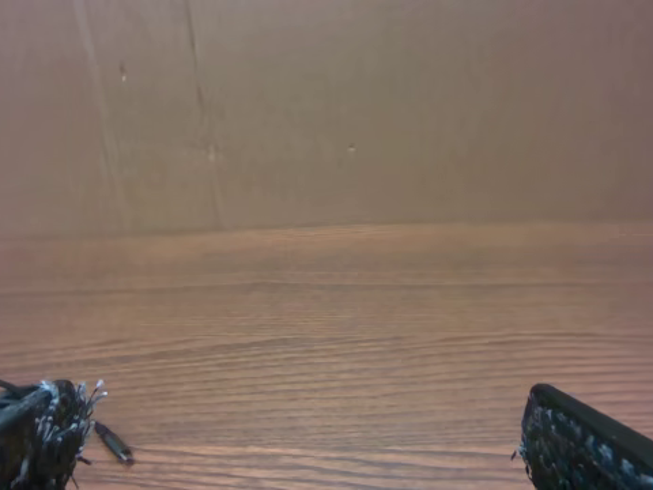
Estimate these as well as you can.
**What's the distance to the spot at 529,340 from the camera position? Reply in plain English.**
The spot at 529,340 appears at a camera distance of 39.0 centimeters.

**Looking at this photo, what's the depth of the spot at 498,278? Reply in plain English.**
The spot at 498,278 has a depth from the camera of 48.8 centimeters.

**how far away is the spot at 355,316 from the camera in this shot
Reply in plain English.**
The spot at 355,316 appears at a camera distance of 43.5 centimeters.

**Is it the spot at 245,159 or the spot at 188,294 that's farther from the camera? Reply in plain English.**
Ranking the spot at 245,159 and the spot at 188,294 by depth, the farther comes out as the spot at 245,159.

**Estimate the distance between the camera and the spot at 253,124. Reply in plain English.**
From where the picture was taken, the spot at 253,124 is about 58.1 centimeters away.

